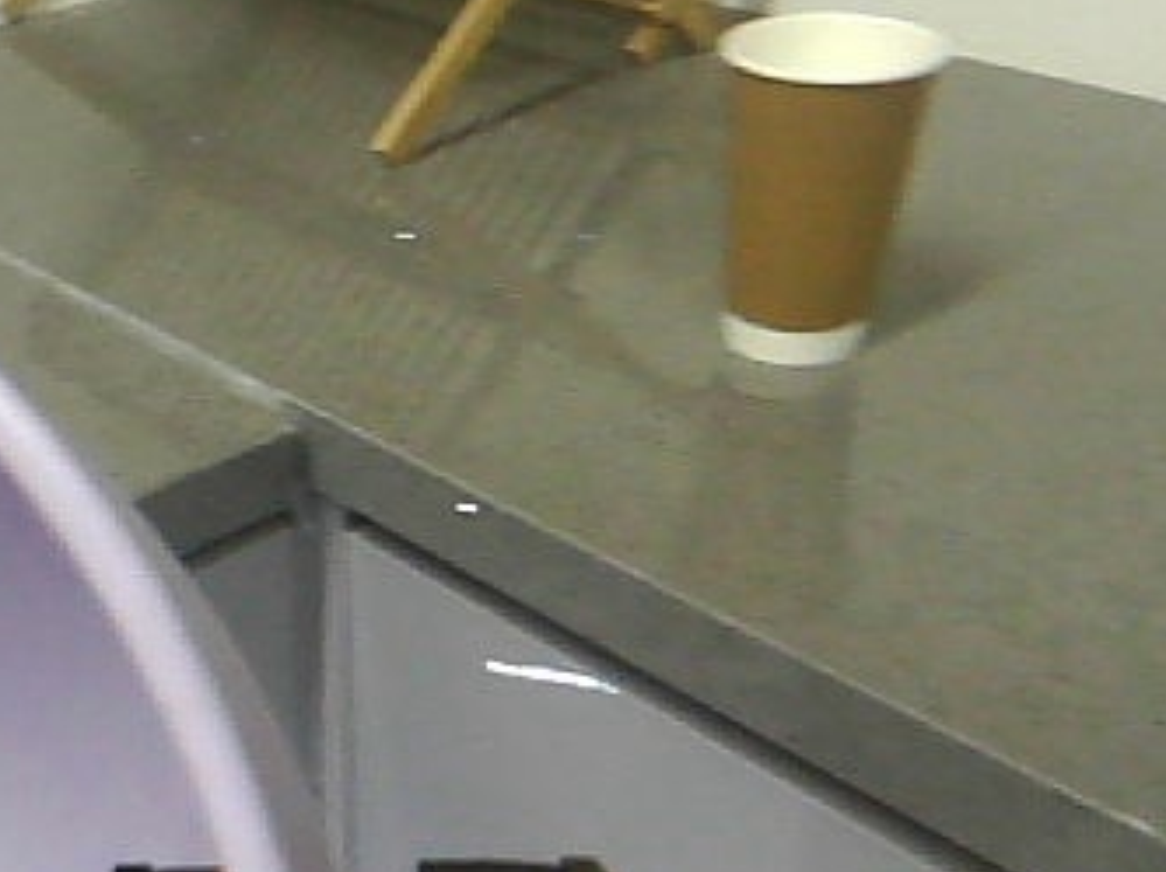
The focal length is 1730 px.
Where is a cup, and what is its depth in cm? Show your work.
Pixel: (831, 85)
Edges: (836, 12), (836, 358)
Span in the image = 358 - 12 = 346 px
True span ≈ 15.3 cm
Distance from the camera = focal length × true span / span in the image = 1730 × 15.3 / 346 = 76.5 cm
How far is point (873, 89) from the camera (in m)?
0.71
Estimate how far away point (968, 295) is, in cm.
79.1
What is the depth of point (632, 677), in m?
0.69
